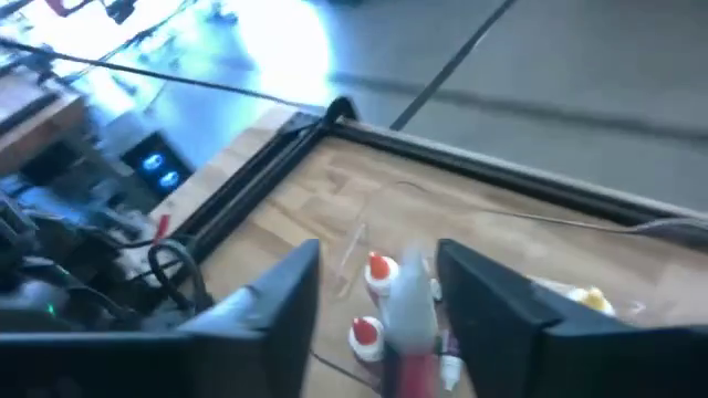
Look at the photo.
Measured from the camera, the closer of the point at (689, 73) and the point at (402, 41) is the point at (689, 73).
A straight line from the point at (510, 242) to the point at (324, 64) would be 2.53 m long.
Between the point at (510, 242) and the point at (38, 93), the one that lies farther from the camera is the point at (38, 93).
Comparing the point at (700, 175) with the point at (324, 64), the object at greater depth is the point at (324, 64).
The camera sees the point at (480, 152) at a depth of 1.61 m.
